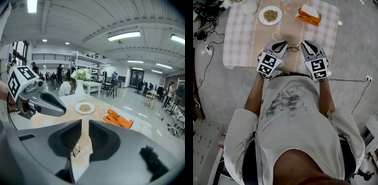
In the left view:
**What's the length of the vector from the spot at pixel column 131, row 74 to the spot at pixel column 130, row 111? Report lengths in meters.**
Somewhere around 5.58 metres.

**What's the length of the vector from the spot at pixel column 40, row 96 to the spot at pixel column 77, row 75? Report lengths in meters.**
Somewhere around 0.39 metres.

**What's the length of the vector from the spot at pixel column 117, row 87 to the spot at pixel column 91, row 94? Report lengths in meters.**
Somewhere around 1.44 metres.

